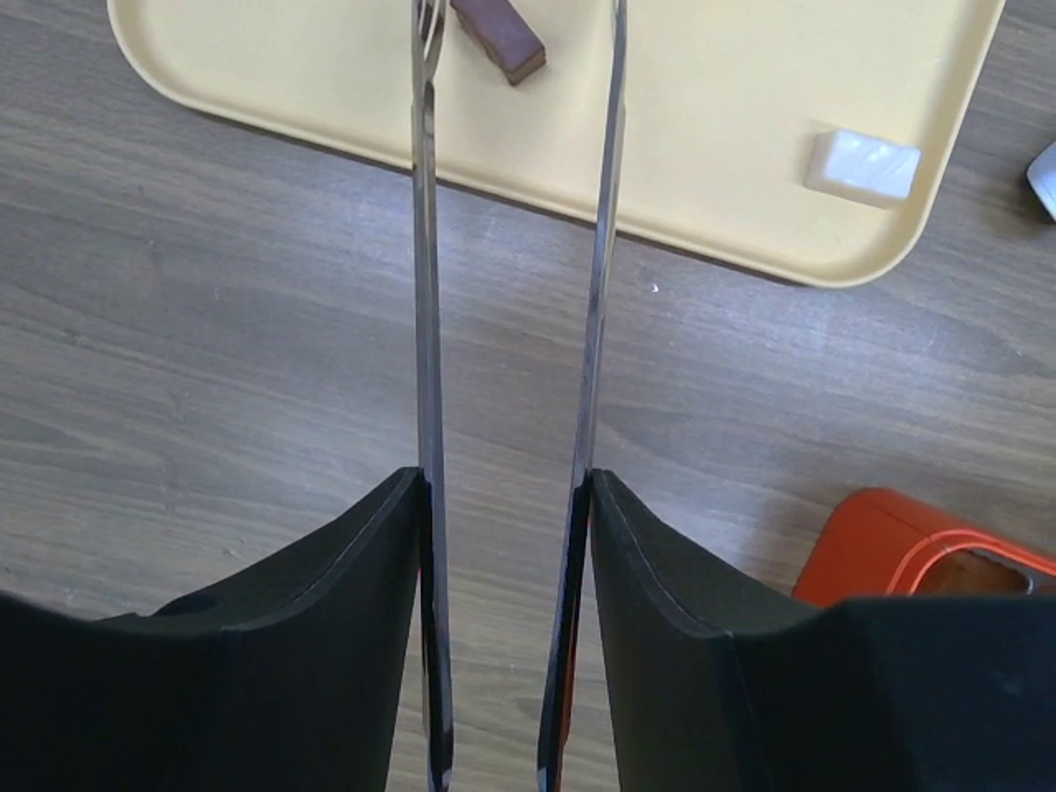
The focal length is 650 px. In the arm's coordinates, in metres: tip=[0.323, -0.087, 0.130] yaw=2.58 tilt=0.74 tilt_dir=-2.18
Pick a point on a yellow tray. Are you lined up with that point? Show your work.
Yellow tray: pixel (743, 65)
Where the gripper would land, going straight down: (504, 411)
Offset right in the picture: about 0.092 m
Offset up in the picture: about 0.132 m
Picture right, in the arm's axes = (cos(yaw), sin(yaw)) = (cos(2.58), sin(2.58)) = (-0.846, 0.533)
Picture up, in the arm's axes = (-sin(yaw), cos(yaw)) = (-0.533, -0.846)
Move = offset right * picture right + offset up * picture up = 0.092 * (-0.846, 0.533) + 0.132 * (-0.533, -0.846) = (-0.148, -0.063) m
Goal = tip + move = (0.323, -0.087) + (-0.148, -0.063) = (0.175, -0.150) m
Distance to move = sqrt((-0.148)^2 + (-0.063)^2) = 0.161 m
Lined up (within 0.02 m)? 0.161 >= 0.02, so no
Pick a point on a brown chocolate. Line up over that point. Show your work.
Brown chocolate: pixel (499, 37)
Where the gripper would land, going straight down: (504, 411)
Offset right in the picture: about -0.001 m
Offset up in the picture: about 0.134 m
Picture right, in the arm's axes = (cos(yaw), sin(yaw)) = (cos(2.58), sin(2.58)) = (-0.846, 0.533)
Picture up, in the arm's axes = (-sin(yaw), cos(yaw)) = (-0.533, -0.846)
Move = offset right * picture right + offset up * picture up = -0.001 * (-0.846, 0.533) + 0.134 * (-0.533, -0.846) = (-0.071, -0.114) m
Goal = tip + move = (0.323, -0.087) + (-0.071, -0.114) = (0.252, -0.201) m
Distance to move = sqrt((-0.071)^2 + (-0.114)^2) = 0.134 m
Lined up to begin with (within 0.02 m)? 0.134 >= 0.02, so no
